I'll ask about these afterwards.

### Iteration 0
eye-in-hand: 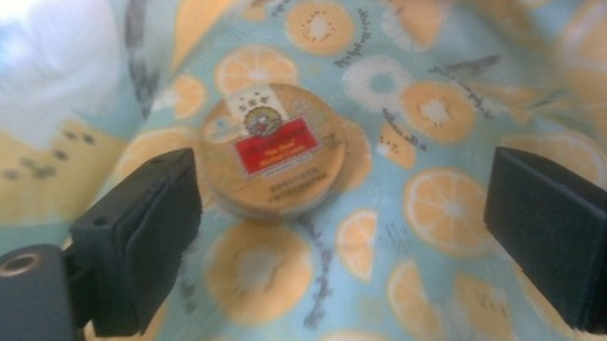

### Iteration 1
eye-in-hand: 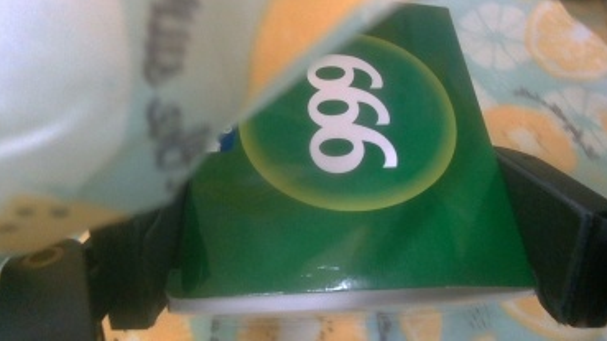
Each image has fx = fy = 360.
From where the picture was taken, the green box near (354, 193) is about 0.078 metres away.
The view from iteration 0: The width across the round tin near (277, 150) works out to 0.066 metres.
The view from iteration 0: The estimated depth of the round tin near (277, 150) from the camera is 0.167 metres.
